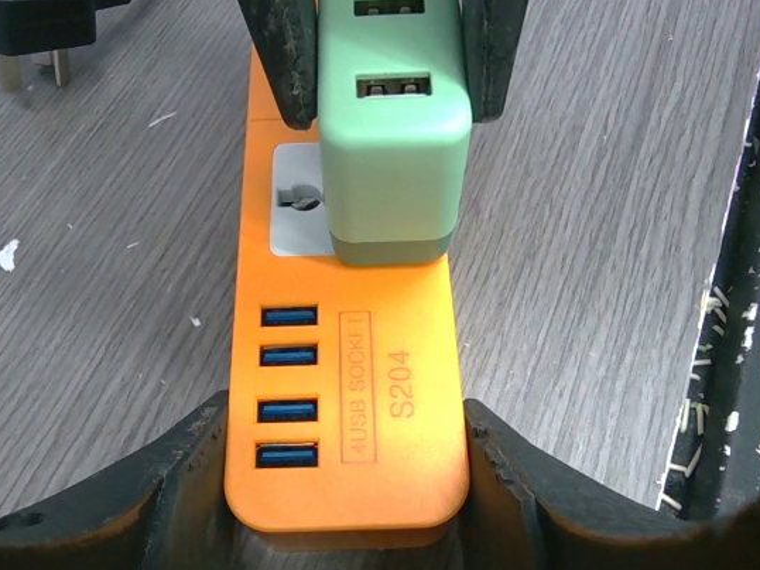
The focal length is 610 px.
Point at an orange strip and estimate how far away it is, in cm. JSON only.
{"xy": [345, 406], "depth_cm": 12.4}
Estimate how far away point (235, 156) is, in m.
0.192
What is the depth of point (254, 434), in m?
0.122
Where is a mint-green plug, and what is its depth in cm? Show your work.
Location: (394, 152)
Edges: (318, 130), (471, 130)
Size in pixels = 471 - 318 = 153 px
Physical size ≈ 2.5 cm
Depth = focal length × physical size / size in pixels = 610 × 2.5 / 153 = 10.0 cm
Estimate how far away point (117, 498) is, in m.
0.084
